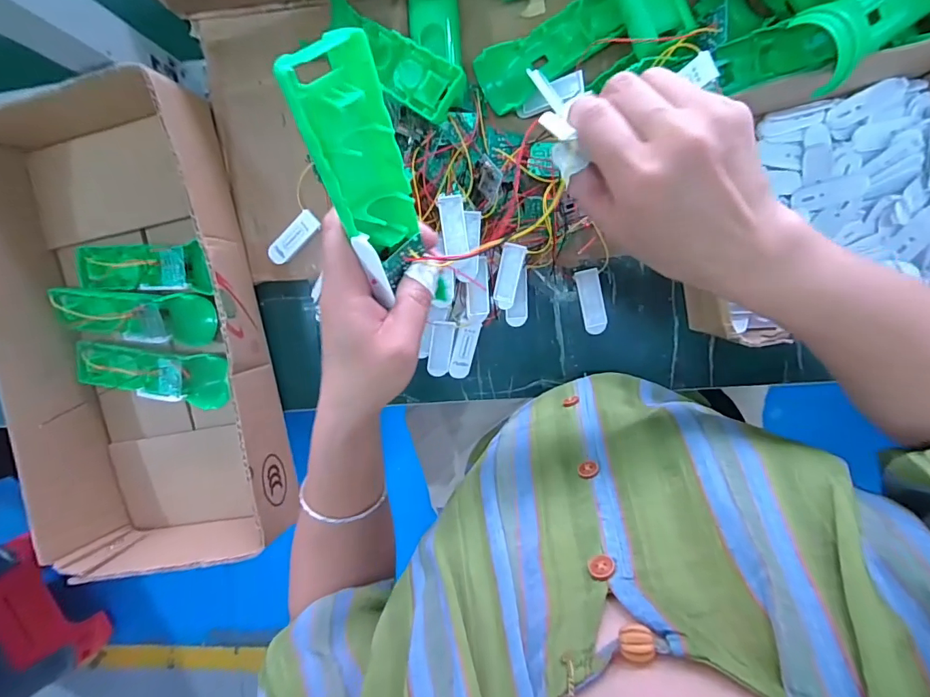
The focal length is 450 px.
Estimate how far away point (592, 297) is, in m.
0.406
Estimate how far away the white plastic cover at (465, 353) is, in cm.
42.1
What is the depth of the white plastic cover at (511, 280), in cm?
40.0
